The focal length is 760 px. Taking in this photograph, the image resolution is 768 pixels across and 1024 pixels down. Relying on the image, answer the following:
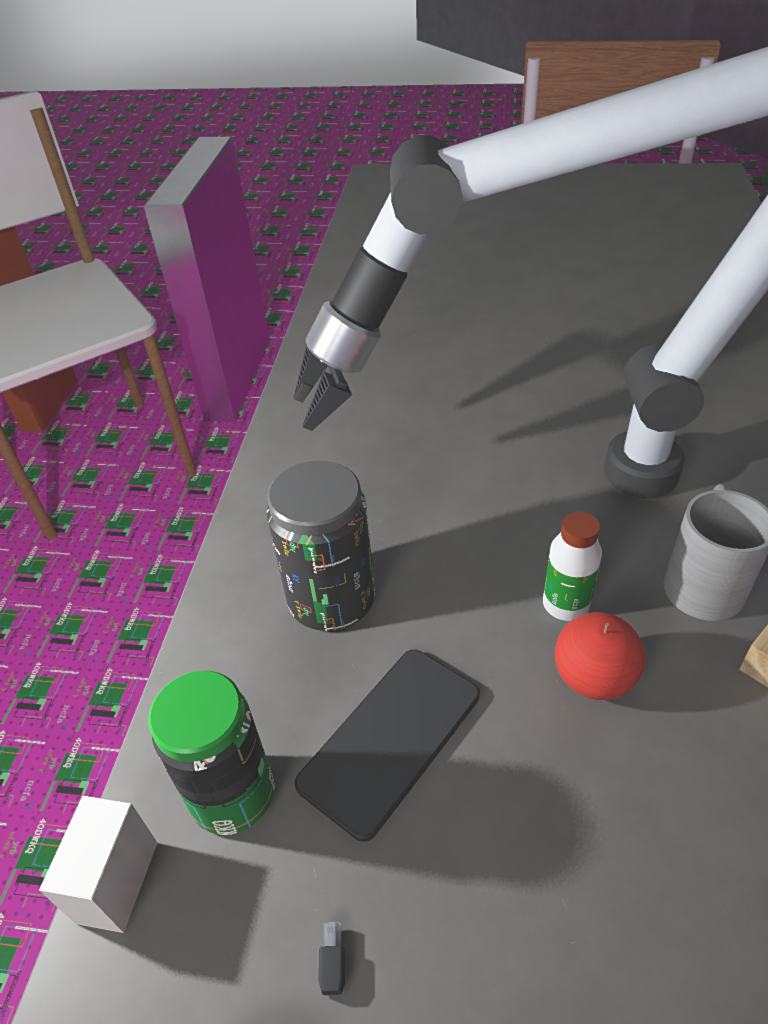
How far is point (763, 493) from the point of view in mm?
791

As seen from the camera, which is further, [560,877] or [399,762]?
[399,762]

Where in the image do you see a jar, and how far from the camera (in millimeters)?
(322, 544), 610 millimeters

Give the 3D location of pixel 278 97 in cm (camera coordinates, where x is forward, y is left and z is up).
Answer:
(418.8, 57.8, 227.0)

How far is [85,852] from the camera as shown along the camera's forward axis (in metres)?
0.50

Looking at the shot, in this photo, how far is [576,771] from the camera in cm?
59.3

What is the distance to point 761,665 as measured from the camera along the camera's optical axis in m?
0.63

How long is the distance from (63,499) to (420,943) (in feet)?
5.75

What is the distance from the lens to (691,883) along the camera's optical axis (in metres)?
0.53

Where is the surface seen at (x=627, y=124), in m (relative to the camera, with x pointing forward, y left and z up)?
(0.577, -0.184, 0.292)

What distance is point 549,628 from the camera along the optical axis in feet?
2.26

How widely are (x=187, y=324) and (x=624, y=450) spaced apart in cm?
146.0

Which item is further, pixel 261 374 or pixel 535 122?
pixel 261 374

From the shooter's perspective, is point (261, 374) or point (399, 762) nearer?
point (399, 762)

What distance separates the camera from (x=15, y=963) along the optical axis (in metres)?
1.24

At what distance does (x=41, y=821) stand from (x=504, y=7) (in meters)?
4.45

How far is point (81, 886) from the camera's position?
1.592 ft

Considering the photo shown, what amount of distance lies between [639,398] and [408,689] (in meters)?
0.35

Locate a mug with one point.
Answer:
[710,566]
